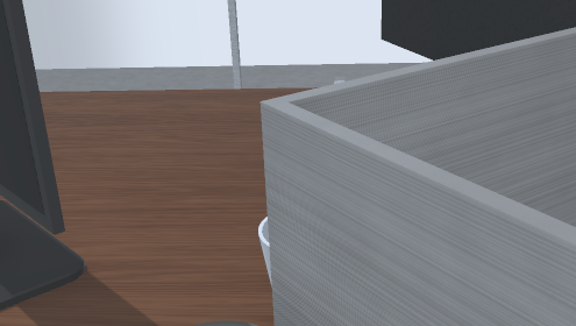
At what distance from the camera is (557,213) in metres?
0.646

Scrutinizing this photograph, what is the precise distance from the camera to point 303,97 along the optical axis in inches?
18.45

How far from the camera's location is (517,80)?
0.567 m

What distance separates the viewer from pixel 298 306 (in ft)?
1.599

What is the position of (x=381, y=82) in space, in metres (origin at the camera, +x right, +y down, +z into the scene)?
(0.059, -0.051, 0.496)

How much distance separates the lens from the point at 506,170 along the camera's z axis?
59.2 centimetres

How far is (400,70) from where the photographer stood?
0.513 metres

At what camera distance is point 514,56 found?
1.831 ft

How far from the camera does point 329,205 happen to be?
42.7 cm

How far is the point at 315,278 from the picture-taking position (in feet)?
1.509

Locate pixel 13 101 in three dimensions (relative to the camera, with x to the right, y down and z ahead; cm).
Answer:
(-17.2, -3.8, 50.0)
